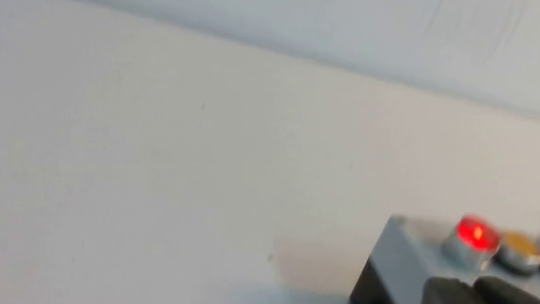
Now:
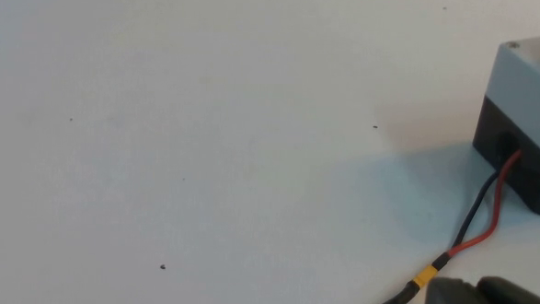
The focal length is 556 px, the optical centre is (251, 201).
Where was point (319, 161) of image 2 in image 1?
[208, 277]
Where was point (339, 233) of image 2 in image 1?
out of view
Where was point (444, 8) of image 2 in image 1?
[350, 169]
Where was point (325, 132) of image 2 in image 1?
[220, 249]
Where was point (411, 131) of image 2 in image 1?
[299, 271]
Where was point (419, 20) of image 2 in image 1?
[326, 172]
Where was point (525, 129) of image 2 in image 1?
[397, 300]
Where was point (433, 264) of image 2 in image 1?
out of view
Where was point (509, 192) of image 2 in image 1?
out of view
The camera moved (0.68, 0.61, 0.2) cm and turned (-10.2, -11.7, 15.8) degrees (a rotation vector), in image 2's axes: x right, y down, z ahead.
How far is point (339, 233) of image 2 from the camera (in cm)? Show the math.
In image 1: out of view, so can't triangulate
Estimated depth ~ 29.6 cm
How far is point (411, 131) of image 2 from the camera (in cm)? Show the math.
In image 1: (299, 271)
Lens distortion: small
Corrected for the turn = (299, 271) rotated by (10.2, 11.7, -15.8) degrees = (420, 141)
Parallax in y = 141 - 131 = 10 px
Pixels from centre = 141 - 201 = -60 px
Depth = (focal length * move down - pixels from centre * move ahead) / parallax = (556 * 0.61 - (-60) * 0.2) / 10 = (339.16 - (-12)) / 10 = 351.16 / 10 = 35.1 cm
